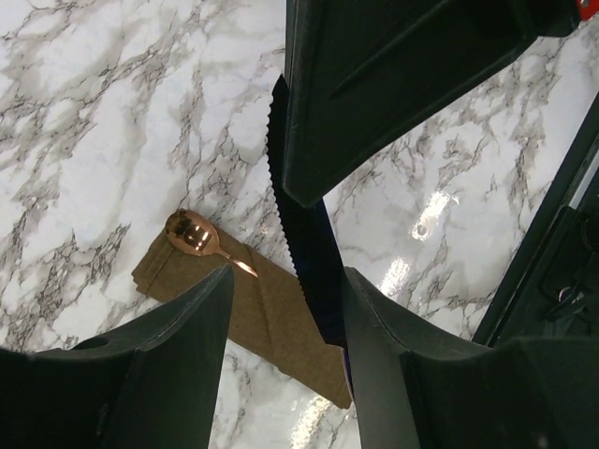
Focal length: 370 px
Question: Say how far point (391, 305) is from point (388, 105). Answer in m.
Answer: 0.058 m

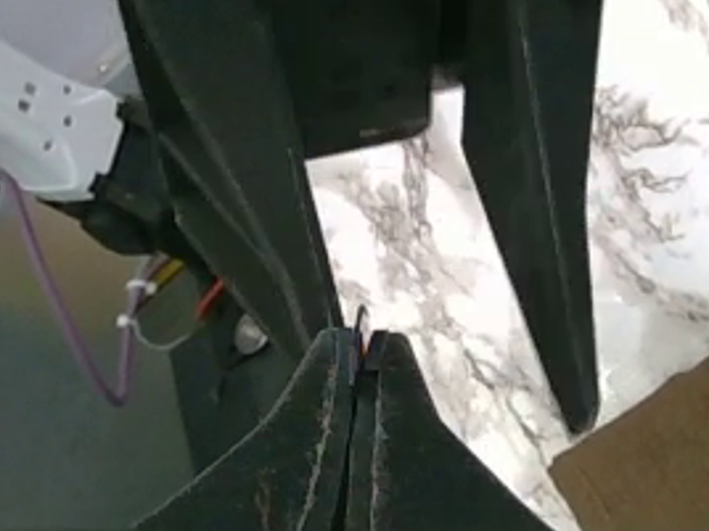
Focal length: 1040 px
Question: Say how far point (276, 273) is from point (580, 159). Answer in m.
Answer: 0.056 m

